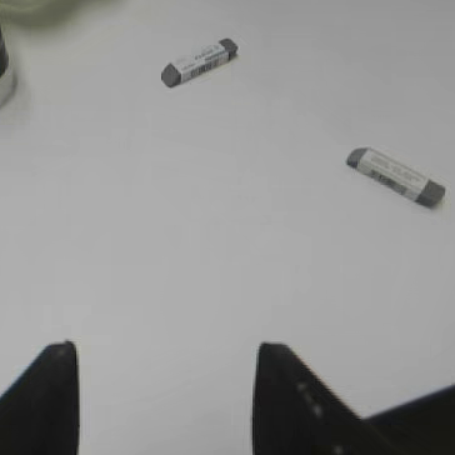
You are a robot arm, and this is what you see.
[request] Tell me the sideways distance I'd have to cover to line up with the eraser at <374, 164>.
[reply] Looks like 14.7 centimeters to the right.
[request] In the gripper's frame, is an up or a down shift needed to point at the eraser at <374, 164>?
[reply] Go down.
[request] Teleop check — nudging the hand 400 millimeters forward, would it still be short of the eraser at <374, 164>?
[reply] No
